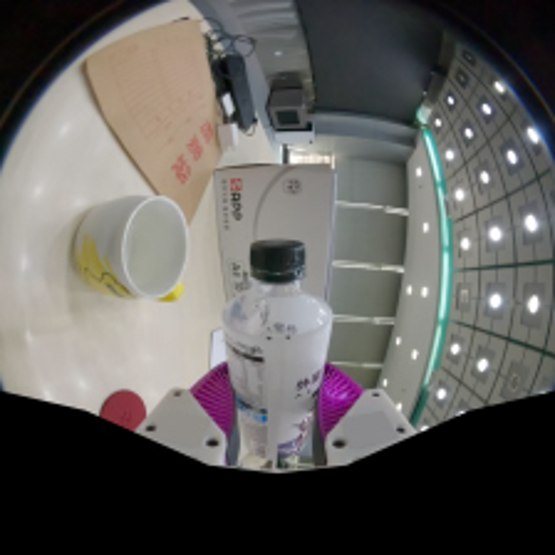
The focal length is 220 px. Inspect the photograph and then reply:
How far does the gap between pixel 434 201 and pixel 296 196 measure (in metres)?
4.012

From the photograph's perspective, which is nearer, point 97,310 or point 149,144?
point 97,310

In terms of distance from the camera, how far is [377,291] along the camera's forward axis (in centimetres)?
494.9

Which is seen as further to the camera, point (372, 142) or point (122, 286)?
point (372, 142)

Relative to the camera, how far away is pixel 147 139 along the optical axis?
18.3 centimetres

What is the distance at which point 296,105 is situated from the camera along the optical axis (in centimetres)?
271.8

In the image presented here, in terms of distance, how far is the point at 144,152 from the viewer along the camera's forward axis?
0.613 ft

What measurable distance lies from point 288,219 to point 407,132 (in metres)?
4.763

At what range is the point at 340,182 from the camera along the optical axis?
461.7 centimetres

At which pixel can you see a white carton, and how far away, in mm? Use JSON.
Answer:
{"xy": [293, 204], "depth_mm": 364}

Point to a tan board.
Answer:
(154, 100)

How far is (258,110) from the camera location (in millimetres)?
2555

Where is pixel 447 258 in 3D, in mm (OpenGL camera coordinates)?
(2682, 279, -2653)

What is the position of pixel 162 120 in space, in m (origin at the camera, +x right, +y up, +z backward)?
(-0.153, 0.205, -0.193)

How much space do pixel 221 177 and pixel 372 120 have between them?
4340mm

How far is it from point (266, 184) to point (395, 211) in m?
5.208

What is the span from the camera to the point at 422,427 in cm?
220.3

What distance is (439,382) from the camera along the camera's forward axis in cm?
225.8

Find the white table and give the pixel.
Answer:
(75, 323)

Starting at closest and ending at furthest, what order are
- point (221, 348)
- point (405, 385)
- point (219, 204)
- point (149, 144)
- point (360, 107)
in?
1. point (149, 144)
2. point (219, 204)
3. point (221, 348)
4. point (360, 107)
5. point (405, 385)
